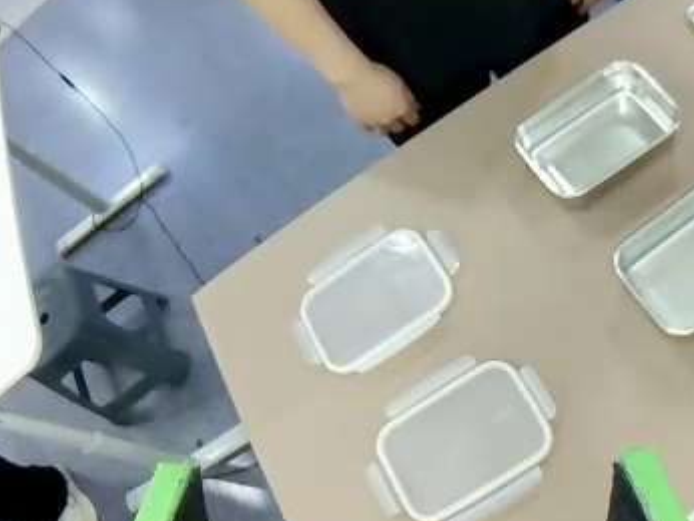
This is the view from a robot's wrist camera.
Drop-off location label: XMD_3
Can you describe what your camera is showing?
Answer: Two clear lids with pale rims and two rectangular glass-like or metallic containers sit on a beige table, with a person in black standing beside it and a grey stool on the bluish floor.
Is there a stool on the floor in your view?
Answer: Yes, a grey one.
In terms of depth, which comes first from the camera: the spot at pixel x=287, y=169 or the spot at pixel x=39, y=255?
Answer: spot at pixel x=287, y=169
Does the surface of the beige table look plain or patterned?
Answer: The beige table surface looks plain, with no obvious pattern.
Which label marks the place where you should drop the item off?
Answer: The drop-off location label is XMD_3.
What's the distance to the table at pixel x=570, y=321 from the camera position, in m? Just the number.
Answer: 0.80
